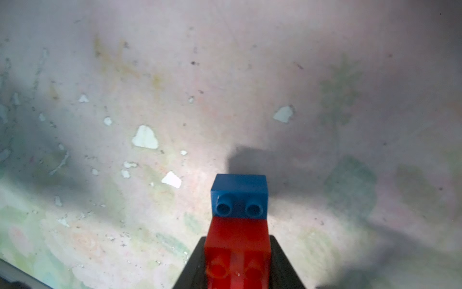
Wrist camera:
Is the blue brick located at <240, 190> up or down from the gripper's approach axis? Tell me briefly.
You'd move up.
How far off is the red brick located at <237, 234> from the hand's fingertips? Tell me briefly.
It's 0.6 inches.
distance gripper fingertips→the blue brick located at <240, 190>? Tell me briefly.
It measures 1.1 inches.
